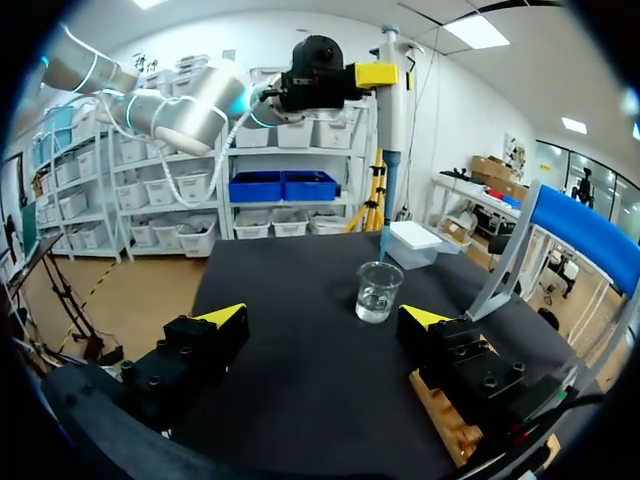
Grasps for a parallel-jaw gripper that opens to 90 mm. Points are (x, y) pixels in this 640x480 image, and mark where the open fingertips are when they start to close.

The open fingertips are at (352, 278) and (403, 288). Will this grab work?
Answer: Yes

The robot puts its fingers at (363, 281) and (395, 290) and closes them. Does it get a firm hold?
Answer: No

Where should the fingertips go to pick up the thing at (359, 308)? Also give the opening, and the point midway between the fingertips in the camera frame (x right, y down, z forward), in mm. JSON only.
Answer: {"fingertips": [[349, 281], [404, 295]], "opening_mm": 89, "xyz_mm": [82, 84, 311]}

